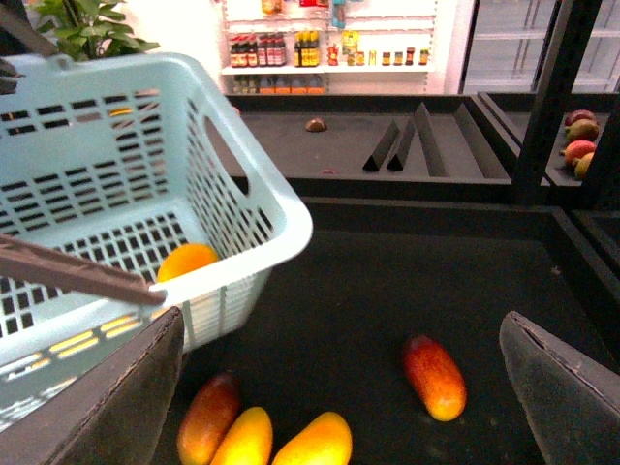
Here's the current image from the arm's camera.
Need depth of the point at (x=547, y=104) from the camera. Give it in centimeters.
Approximately 69.8 cm
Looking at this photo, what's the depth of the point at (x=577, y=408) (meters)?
Approximately 0.074 m
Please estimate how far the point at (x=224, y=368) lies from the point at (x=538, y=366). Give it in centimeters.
Approximately 52.3 cm
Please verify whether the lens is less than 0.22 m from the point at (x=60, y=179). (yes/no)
No
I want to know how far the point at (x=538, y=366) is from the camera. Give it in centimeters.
Approximately 8.5 cm
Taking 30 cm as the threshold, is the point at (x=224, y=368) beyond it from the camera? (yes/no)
Yes
